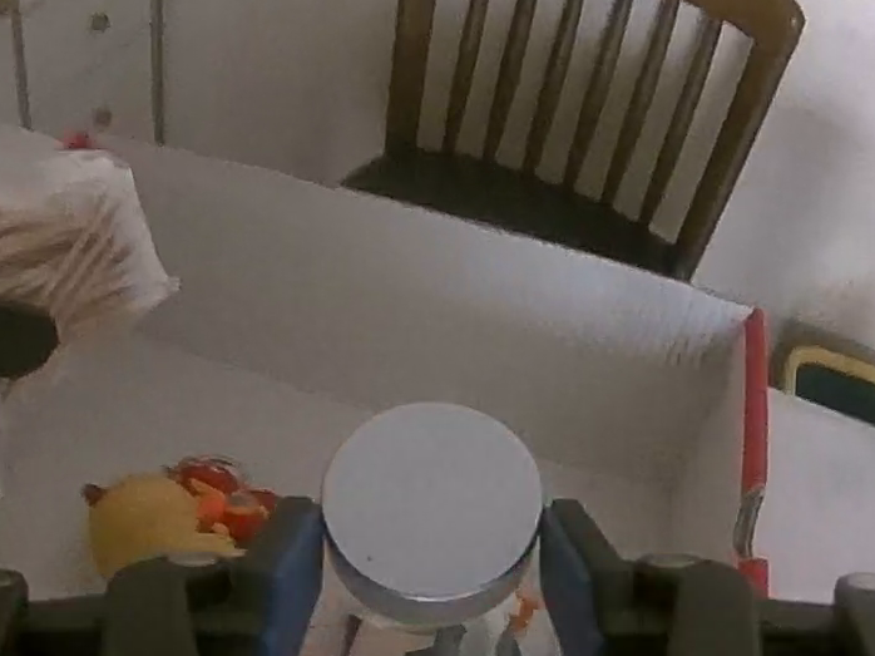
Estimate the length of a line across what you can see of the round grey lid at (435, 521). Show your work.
True size ≈ 3.6 cm
Edge pixels: (416, 403), (452, 626)
Size in the image = √((452 − 416)² + (626 − 403)²) = 226 px
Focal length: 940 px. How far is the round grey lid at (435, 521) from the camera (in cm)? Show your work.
Depth = focal length × true size / size in the image = 940 × 3.6 / 226 = 15.0 cm
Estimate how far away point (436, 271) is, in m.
0.353
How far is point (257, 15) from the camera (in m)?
1.164
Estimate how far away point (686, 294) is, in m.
0.332
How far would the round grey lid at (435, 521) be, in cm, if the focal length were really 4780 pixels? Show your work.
Depth = focal length × true size / size in the image = 4780 × 3.6 / 226 = 76.1 cm
